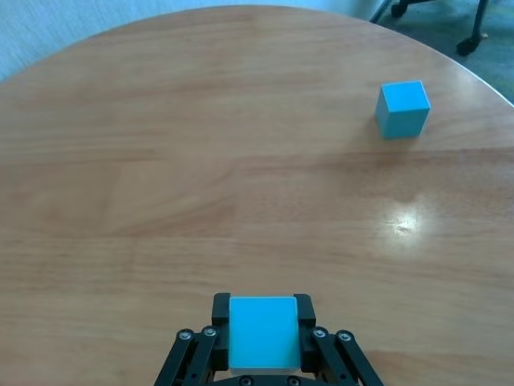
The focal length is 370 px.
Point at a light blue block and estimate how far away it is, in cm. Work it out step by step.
Position in the image: (403, 107)
Opposite edges: (375, 112), (430, 107)
Apparent size = sqrt((430 - 375)^2 + (112 - 107)^2) = 55 px
Actual size: about 4.1 cm
Depth = focal length * actual size / apparent size = 370 * 4.1 / 55 = 27.6 cm
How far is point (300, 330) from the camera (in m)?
0.150
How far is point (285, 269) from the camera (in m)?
0.248
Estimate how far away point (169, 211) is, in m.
0.287
